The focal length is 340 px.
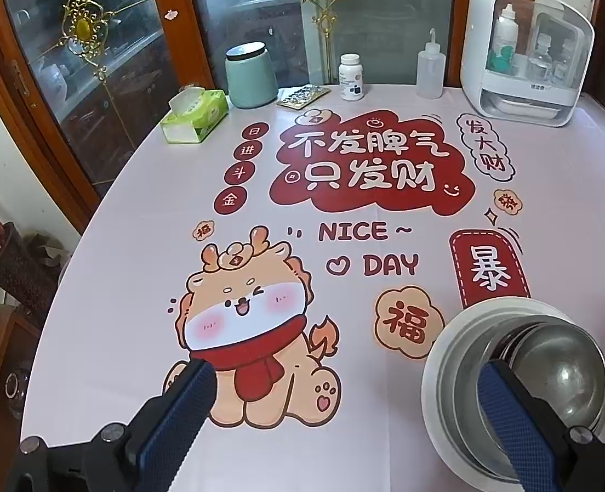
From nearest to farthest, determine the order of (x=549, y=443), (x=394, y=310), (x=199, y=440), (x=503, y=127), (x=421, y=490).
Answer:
1. (x=549, y=443)
2. (x=421, y=490)
3. (x=199, y=440)
4. (x=394, y=310)
5. (x=503, y=127)

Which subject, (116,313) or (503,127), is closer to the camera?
(116,313)

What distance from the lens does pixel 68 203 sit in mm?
1169

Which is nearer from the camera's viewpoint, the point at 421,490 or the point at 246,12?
the point at 421,490

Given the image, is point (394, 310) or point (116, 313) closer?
point (394, 310)

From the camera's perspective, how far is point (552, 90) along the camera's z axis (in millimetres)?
493

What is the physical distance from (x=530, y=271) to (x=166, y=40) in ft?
2.981

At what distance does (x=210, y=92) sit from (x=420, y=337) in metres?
0.661

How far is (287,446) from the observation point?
0.297 meters

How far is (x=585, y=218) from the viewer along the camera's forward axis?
0.410 meters

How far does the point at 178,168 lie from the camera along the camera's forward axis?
2.050ft

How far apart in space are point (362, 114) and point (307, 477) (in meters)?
0.632

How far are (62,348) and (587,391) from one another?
2.163 ft

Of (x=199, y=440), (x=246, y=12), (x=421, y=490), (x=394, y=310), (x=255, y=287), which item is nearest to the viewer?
(x=421, y=490)

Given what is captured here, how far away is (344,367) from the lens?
0.342 metres

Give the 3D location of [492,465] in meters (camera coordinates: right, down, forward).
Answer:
(0.162, 0.192, 0.214)

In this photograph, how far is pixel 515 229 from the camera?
419 mm

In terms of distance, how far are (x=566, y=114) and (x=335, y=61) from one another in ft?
1.846

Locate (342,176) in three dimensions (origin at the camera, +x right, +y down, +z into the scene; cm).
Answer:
(6.3, -11.2, 53.1)

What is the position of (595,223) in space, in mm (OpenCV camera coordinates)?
(478, -48, 401)

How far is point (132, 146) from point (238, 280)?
901 mm

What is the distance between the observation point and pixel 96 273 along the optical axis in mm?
487

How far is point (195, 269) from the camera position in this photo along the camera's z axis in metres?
0.457
